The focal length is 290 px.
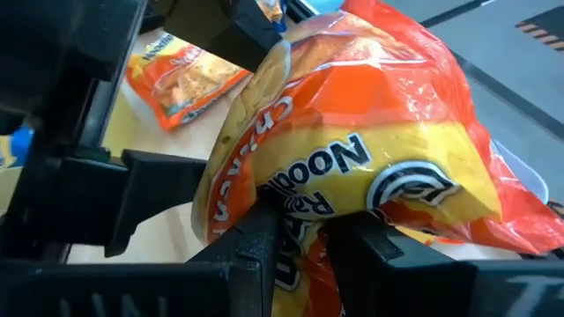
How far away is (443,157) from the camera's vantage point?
0.08 metres

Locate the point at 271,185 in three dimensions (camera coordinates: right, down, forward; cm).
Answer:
(-0.3, 0.8, 8.6)

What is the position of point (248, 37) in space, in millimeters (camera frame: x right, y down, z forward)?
(-12, -48, 112)

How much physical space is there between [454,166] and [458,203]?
1.1cm

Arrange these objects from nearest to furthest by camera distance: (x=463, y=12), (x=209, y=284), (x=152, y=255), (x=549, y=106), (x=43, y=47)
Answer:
(x=209, y=284), (x=43, y=47), (x=152, y=255), (x=549, y=106), (x=463, y=12)

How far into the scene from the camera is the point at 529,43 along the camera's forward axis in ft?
5.29

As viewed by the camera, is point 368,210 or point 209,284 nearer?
point 209,284

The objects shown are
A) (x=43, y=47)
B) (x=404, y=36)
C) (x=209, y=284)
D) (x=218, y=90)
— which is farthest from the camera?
(x=218, y=90)

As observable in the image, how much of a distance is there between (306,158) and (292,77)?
27 mm

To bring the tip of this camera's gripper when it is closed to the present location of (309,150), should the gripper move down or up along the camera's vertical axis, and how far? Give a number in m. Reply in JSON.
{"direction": "up", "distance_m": 0.021}

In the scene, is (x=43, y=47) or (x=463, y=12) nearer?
(x=43, y=47)

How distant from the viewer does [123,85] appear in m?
0.34

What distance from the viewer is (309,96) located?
0.08 meters

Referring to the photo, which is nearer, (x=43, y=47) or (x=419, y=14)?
(x=43, y=47)

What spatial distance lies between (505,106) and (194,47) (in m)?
1.59

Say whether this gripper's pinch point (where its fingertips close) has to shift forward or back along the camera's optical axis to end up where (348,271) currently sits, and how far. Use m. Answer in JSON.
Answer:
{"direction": "back", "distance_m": 0.028}

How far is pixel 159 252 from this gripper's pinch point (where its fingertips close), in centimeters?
18.6

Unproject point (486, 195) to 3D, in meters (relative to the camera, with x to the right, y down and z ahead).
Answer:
(0.057, 0.010, 0.079)

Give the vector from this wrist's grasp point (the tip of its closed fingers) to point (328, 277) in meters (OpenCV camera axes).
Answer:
(0.005, 0.020, -0.016)

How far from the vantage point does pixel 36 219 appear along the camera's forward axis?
81 millimetres

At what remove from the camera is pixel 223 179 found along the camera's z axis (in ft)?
0.31

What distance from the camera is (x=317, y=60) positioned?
0.285 feet

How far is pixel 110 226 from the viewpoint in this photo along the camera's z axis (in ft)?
0.28

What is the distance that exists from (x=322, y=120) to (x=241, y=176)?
31mm

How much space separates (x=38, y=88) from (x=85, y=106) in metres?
0.02

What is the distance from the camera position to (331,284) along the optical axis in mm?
93

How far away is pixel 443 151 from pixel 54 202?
0.11 meters
